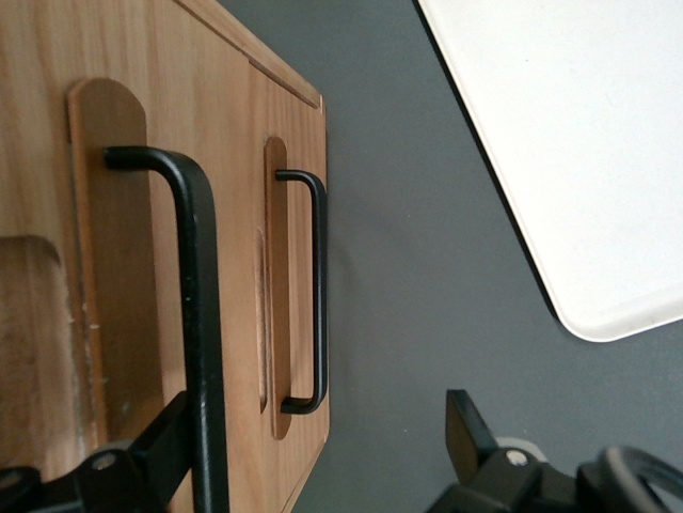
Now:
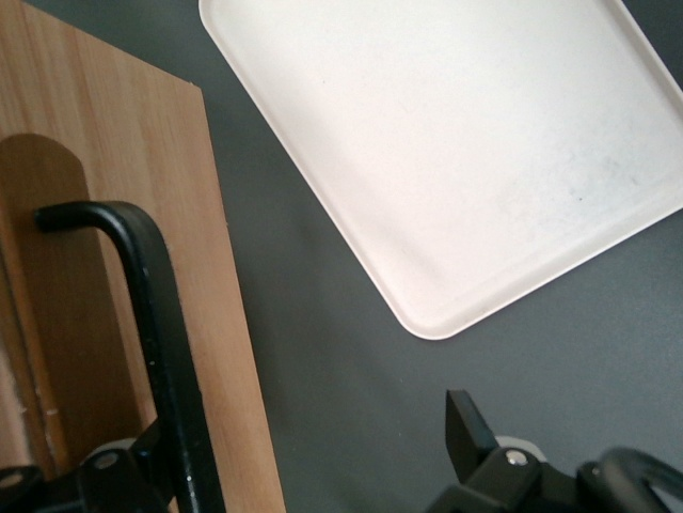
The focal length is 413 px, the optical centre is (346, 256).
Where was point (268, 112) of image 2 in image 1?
[458, 82]
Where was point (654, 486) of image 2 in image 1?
on the gripper
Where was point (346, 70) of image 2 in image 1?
[555, 51]
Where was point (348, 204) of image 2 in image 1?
[526, 190]
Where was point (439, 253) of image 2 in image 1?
[614, 255]
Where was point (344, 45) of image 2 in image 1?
[558, 25]
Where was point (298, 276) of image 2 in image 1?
[453, 256]
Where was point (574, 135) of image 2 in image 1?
out of view
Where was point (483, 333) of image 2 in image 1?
[643, 343]
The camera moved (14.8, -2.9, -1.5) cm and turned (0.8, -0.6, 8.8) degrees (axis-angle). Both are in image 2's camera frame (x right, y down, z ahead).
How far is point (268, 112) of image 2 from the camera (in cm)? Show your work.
In image 1: (458, 82)
Lens distortion: small
Without the rotation = (458, 82) rotated by (-0.8, 0.6, -8.8) degrees = (435, 73)
Disparity in x = 435 − 268 = 167 px
Pixels from centre = 435 − 346 = 89 px
Depth = (focal length × move right − pixels from centre × move ahead) / disparity = (413 × 14.8 − 89 × (-1.5)) / 167 = (6112.4 − (-133.5)) / 167 = 6245.9 / 167 = 37.4 cm
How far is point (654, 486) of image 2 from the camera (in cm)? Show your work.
In image 1: it moves with the camera, so can't triangulate
Depth ≈ 9.3 cm
